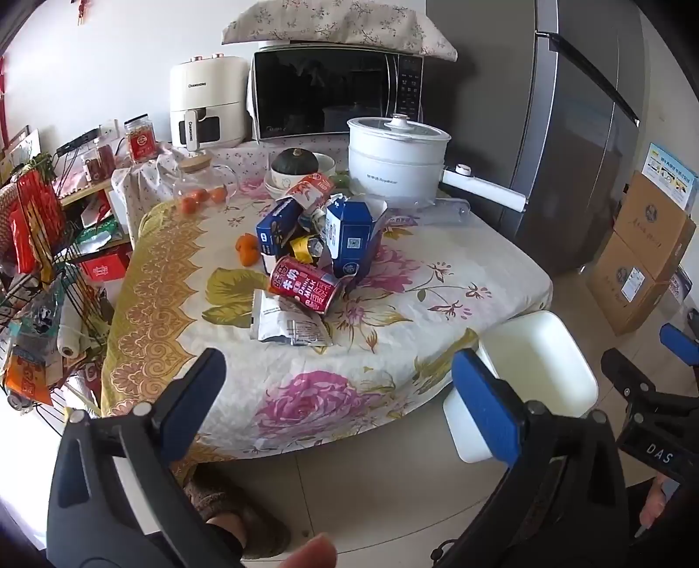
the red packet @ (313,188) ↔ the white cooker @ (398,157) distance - 18.0 centimeters.
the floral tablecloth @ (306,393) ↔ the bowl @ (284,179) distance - 43.4 centimeters.
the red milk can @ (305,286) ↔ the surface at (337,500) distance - 43.6 centimeters.
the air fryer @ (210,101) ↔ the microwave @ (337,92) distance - 34.3 centimeters.
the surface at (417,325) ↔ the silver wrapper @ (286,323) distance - 16.7 centimeters.
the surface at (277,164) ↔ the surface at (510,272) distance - 52.7 centimeters.
